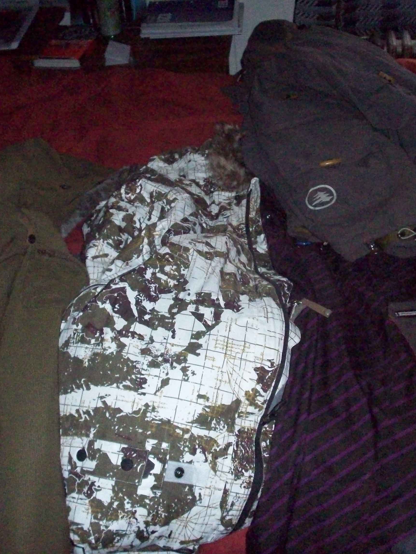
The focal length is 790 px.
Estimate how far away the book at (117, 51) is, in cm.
213.6
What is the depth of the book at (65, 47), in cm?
218.5
